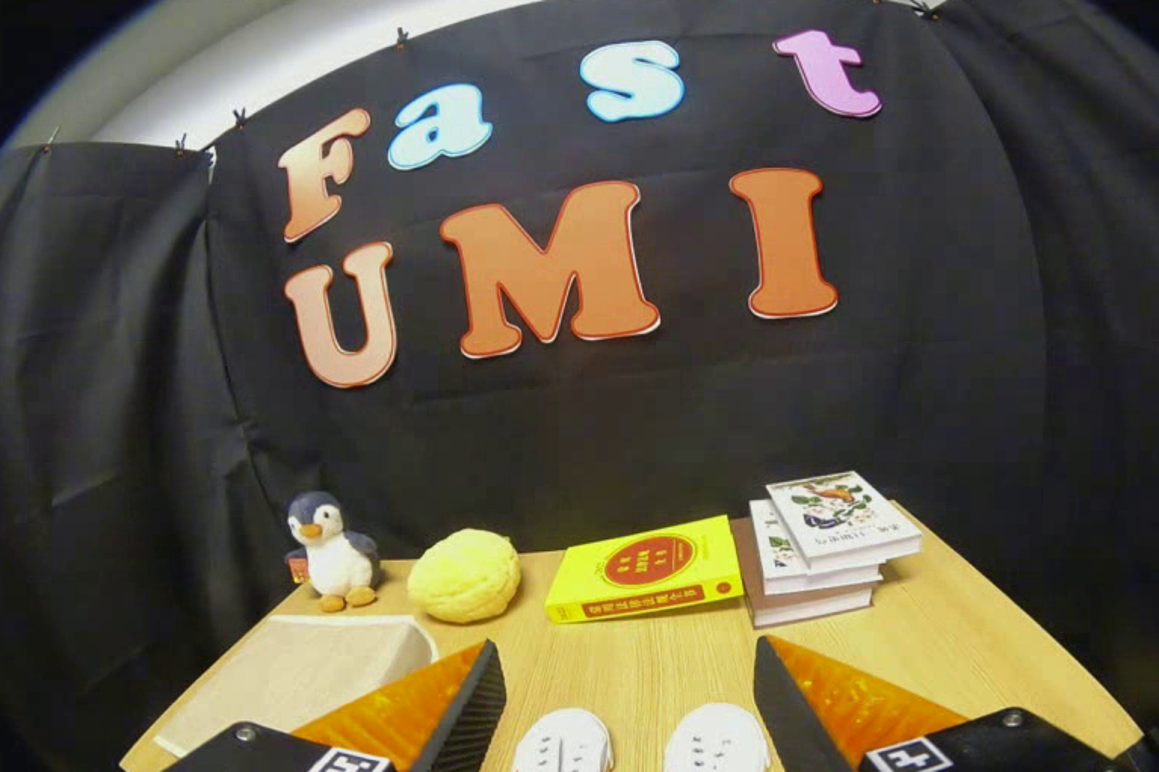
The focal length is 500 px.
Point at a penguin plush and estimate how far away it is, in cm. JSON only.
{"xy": [342, 552], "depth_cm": 69.4}
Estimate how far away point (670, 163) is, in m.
0.72
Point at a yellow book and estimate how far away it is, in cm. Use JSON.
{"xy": [650, 571], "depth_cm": 60.8}
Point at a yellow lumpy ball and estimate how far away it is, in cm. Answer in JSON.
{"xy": [463, 579], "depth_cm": 61.1}
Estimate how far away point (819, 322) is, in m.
0.78
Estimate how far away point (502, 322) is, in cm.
82.4
